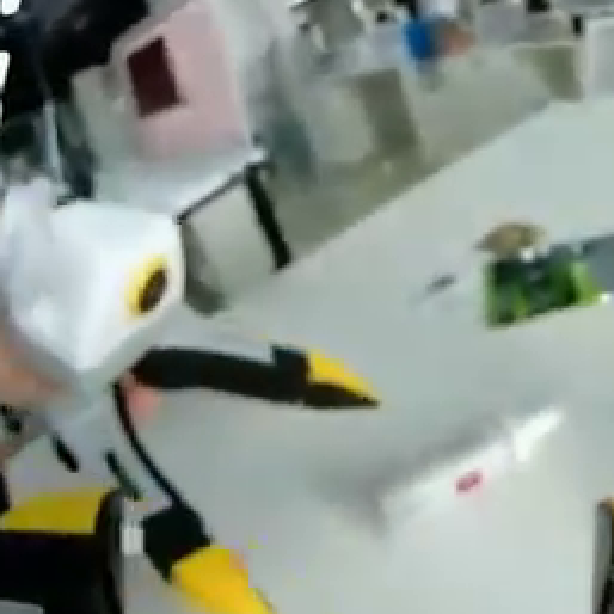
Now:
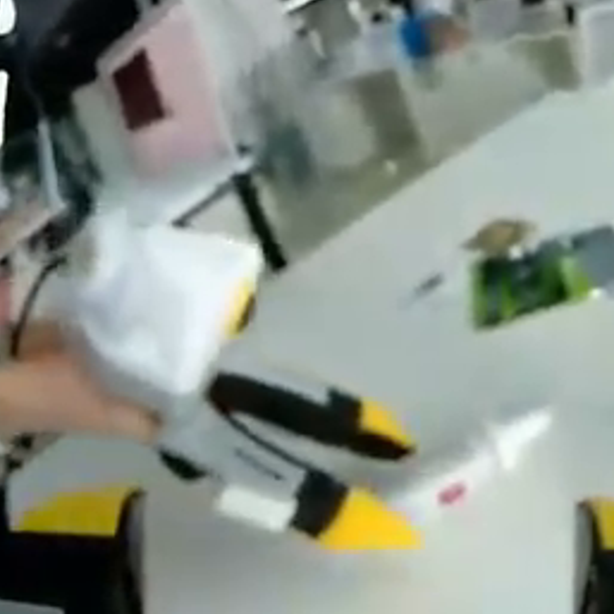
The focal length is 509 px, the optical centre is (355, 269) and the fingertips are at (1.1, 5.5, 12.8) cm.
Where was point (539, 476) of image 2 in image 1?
[552, 469]
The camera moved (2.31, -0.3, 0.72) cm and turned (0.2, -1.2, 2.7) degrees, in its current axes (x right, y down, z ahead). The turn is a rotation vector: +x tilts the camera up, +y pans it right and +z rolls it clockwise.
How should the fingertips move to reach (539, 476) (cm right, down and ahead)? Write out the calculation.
Same point in image 1: (552, 469)
Lens distortion: too large to triangulate
Depth ≈ 24.3 cm
Right of the camera ≈ 9.8 cm
Down from the camera ≈ 11.1 cm
From the fingertips = (right, down, depth) − fingertips = (9.8, 11.1, 24.3) − (1.1, 5.5, 12.8) = (8.7, 5.6, 11.5) cm
Between the fingers? no
